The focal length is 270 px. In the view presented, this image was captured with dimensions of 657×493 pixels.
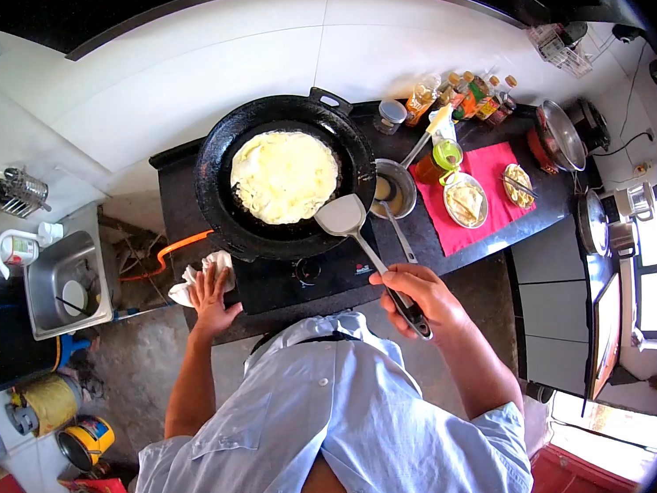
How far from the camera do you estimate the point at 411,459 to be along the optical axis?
18.5 centimetres

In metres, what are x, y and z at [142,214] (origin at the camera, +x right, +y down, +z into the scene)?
(-0.721, -0.132, 0.876)

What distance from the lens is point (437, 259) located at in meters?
0.74

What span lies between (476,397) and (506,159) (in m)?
0.89

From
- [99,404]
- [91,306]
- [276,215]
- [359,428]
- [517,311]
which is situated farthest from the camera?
[517,311]

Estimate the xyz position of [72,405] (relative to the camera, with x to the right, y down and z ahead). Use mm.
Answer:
(-1457, 934, 812)

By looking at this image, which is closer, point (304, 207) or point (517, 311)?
point (304, 207)

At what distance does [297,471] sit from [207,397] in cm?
34.2

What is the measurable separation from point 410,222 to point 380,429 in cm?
60.7

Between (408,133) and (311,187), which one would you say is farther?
(408,133)

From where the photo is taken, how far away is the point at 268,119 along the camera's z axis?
553 millimetres

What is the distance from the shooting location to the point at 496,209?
0.80 meters

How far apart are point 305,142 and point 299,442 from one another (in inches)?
21.68

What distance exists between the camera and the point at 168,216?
2.100 feet

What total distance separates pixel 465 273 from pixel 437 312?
5.049ft

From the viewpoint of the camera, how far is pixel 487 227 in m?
0.78

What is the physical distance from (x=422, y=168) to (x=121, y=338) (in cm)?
173.4

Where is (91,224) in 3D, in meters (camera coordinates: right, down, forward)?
(-0.743, -0.078, 0.608)

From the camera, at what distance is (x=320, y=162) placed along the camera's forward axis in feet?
1.86

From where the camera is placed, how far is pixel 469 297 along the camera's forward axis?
5.318 ft

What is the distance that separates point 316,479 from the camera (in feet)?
0.54

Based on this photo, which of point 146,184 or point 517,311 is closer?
point 146,184

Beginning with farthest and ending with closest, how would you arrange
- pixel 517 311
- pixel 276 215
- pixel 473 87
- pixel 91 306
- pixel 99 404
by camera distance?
pixel 517 311 > pixel 99 404 > pixel 91 306 > pixel 473 87 > pixel 276 215
